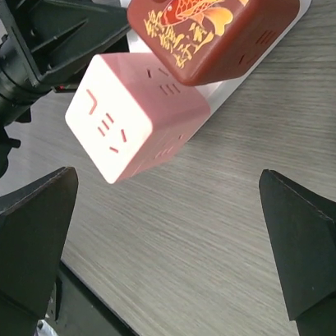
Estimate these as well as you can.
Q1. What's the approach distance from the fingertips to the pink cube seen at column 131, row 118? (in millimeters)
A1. ~38 millimeters.

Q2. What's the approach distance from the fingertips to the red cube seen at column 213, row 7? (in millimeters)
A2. ~44 millimeters.

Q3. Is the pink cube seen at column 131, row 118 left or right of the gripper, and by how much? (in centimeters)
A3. Left by 2.0 centimeters.

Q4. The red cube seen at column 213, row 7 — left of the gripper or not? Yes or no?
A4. No.

